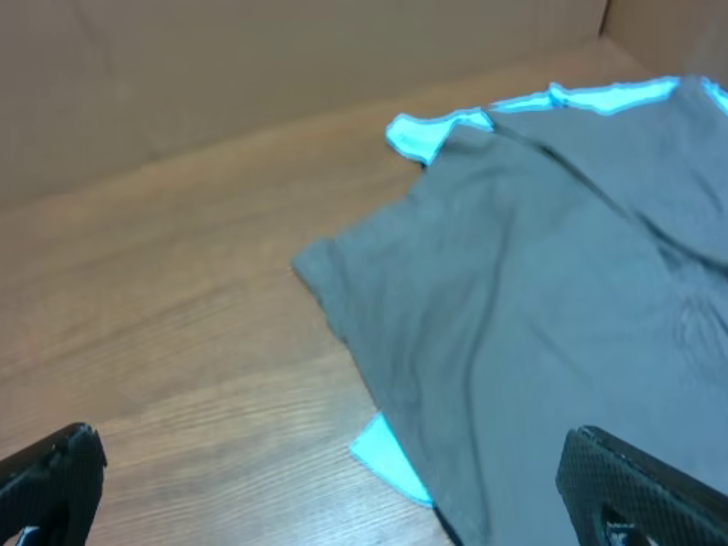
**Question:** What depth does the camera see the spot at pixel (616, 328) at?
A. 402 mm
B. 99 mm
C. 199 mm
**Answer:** A.

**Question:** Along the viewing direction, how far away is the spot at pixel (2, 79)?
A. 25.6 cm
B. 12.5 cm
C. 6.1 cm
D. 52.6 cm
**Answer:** D.

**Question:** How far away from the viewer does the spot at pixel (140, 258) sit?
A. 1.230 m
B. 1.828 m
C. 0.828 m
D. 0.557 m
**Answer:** D.

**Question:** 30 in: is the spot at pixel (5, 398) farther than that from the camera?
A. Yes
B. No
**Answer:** B.

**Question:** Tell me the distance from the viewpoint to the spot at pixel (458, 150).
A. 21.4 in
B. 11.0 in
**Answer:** A.

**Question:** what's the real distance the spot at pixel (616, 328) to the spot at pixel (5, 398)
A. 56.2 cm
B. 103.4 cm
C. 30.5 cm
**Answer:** A.

